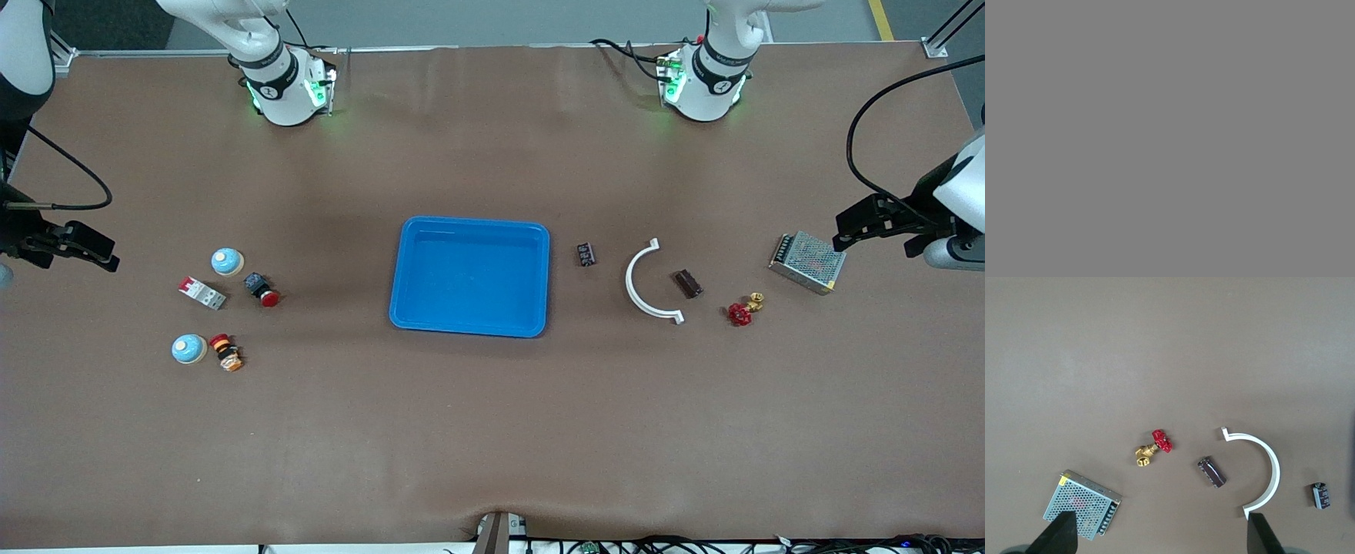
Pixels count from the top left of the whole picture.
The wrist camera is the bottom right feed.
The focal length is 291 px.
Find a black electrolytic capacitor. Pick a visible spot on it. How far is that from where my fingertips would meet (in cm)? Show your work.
Where the fingertips would meet: at (1162, 528), depth ≈ 16.4 cm
Black electrolytic capacitor: at (1320, 496), depth ≈ 58.8 cm
Ahead = object depth - fingertip depth = 58.8 - 16.4 = 42.4 cm
Right of the fingertips ≈ 29.8 cm
Down from the fingertips ≈ 9.5 cm
Straight-line distance = √(ahead² + right² + down²) = √(42.4² + 29.8² + 9.5²) = 52.7 cm
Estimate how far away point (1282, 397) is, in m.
0.591
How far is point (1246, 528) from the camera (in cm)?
62.2
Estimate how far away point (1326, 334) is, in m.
0.577
